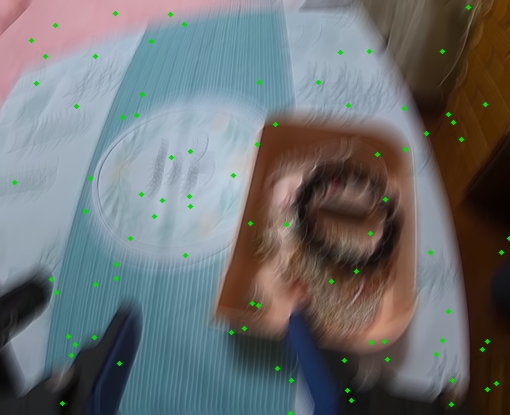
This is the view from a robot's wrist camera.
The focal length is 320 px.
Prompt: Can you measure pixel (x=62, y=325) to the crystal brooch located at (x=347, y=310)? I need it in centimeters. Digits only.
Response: 26

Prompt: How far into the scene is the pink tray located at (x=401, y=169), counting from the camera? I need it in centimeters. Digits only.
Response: 26

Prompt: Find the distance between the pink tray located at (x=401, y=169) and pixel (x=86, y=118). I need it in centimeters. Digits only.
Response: 39

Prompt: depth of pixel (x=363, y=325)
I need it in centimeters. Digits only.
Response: 22

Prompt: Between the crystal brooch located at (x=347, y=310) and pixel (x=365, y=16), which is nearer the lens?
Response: crystal brooch located at (x=347, y=310)

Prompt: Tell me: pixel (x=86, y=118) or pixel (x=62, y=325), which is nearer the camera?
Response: pixel (x=62, y=325)

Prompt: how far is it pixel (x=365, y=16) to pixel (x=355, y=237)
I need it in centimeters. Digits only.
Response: 156

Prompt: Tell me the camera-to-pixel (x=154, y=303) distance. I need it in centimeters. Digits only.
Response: 25

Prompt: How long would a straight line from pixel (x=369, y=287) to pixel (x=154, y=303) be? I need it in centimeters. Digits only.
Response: 18

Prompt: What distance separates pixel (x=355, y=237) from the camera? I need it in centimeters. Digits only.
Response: 26

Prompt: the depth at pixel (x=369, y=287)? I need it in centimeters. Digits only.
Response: 23

